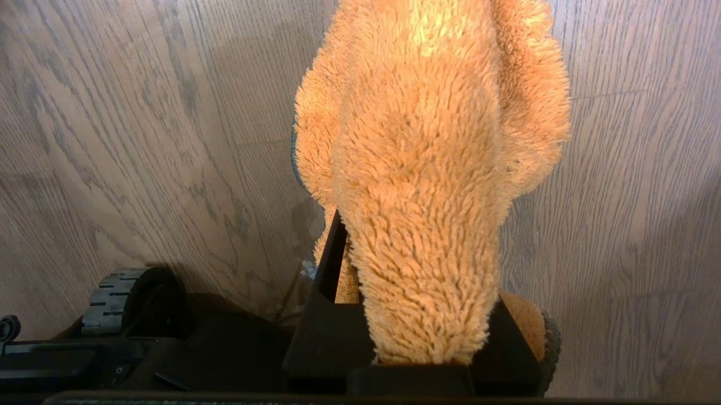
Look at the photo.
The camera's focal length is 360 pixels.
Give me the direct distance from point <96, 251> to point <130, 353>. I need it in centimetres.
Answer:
roughly 22.3 cm
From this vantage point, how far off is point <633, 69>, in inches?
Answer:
roughly 17.0 in
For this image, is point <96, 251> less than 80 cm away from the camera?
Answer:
yes
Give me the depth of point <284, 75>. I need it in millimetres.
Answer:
roughly 435 mm
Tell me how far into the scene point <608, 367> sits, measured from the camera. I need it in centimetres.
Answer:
roughly 61.6 cm
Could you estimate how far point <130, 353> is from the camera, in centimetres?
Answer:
roughly 38.7 cm
